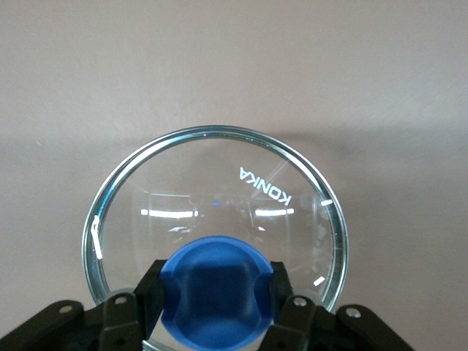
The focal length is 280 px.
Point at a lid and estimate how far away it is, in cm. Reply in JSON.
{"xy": [202, 182], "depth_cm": 28.0}
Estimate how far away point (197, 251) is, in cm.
13.5
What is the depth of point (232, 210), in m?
0.278
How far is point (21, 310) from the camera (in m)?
0.335
